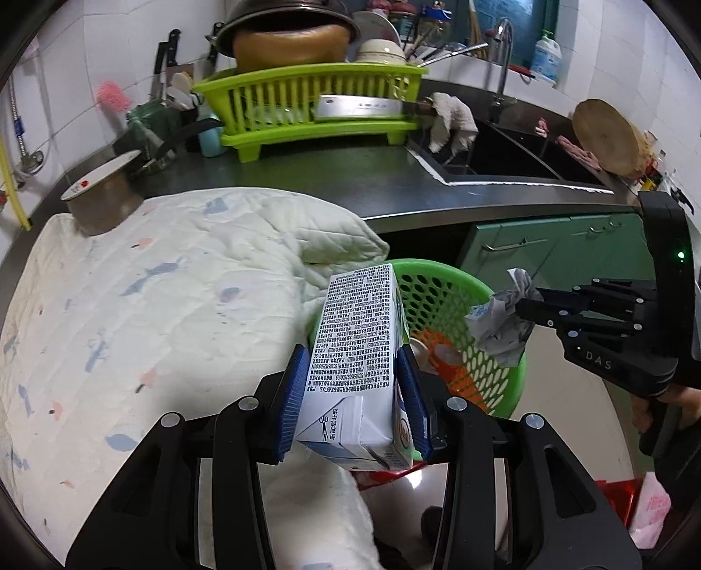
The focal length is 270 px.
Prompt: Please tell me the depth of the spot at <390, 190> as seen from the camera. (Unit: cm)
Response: Roughly 39.2 centimeters

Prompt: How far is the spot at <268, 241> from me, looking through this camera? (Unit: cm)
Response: Roughly 29.1 centimeters

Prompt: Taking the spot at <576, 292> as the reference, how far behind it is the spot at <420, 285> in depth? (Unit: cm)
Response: Roughly 23.9 centimeters

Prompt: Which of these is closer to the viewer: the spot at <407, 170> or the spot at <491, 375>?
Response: The spot at <491, 375>

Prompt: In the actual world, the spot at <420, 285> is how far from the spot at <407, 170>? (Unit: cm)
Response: Roughly 20.0 centimeters

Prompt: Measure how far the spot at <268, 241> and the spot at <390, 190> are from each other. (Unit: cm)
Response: Roughly 20.5 centimeters

